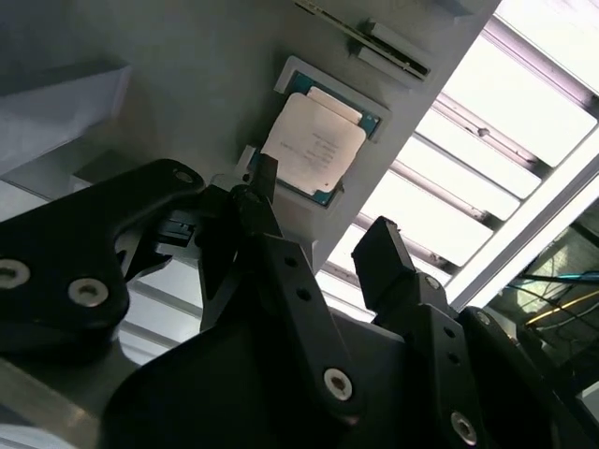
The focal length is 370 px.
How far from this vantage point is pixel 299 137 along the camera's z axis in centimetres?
18.2

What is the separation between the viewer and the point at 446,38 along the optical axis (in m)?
0.173

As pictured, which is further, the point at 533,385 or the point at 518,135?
the point at 518,135

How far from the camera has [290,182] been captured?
0.195 m

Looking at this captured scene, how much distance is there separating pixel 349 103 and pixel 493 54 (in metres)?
0.078

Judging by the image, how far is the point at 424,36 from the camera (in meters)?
0.173

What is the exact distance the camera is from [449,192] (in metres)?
0.220

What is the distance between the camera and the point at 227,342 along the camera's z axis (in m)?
0.070

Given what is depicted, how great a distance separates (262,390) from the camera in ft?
0.214

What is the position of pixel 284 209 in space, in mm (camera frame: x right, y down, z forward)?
(-8, -8, 217)

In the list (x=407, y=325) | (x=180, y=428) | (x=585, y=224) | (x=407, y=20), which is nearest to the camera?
(x=180, y=428)

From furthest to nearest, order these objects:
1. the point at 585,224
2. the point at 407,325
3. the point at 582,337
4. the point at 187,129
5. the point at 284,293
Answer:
the point at 582,337, the point at 585,224, the point at 187,129, the point at 407,325, the point at 284,293

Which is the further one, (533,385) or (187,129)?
(187,129)

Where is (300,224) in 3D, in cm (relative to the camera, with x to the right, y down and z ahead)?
(0.2, 0.1, 22.2)

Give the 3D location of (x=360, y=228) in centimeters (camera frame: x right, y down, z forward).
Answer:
(3.9, 0.4, 23.0)

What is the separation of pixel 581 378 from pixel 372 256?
4.314ft

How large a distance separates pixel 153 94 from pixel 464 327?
0.175 metres

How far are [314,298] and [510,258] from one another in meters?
0.210

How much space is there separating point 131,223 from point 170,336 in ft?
0.713

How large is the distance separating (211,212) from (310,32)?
11.4 centimetres

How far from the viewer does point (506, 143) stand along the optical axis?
20.6 cm

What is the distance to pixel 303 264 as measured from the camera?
8.9 cm

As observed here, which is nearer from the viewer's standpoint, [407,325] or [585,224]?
[407,325]
